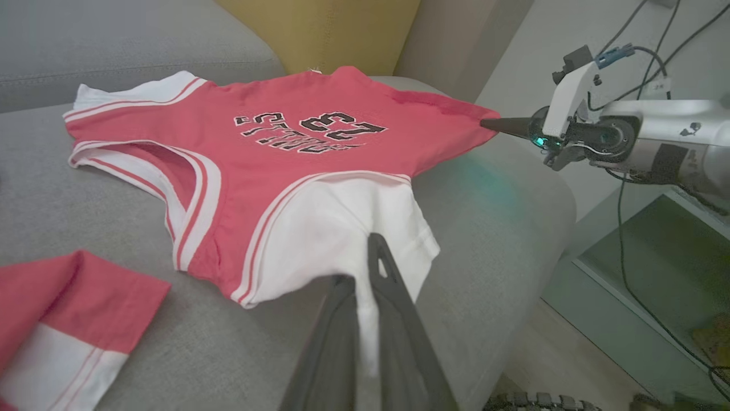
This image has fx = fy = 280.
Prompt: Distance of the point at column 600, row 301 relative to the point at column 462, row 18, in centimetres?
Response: around 83.6cm

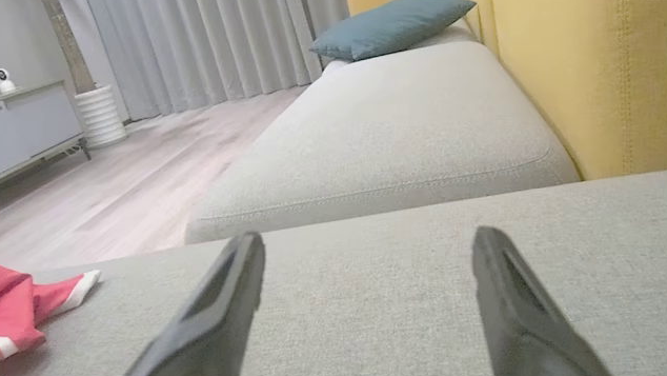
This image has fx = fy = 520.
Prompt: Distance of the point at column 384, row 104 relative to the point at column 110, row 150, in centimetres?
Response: around 281.7cm

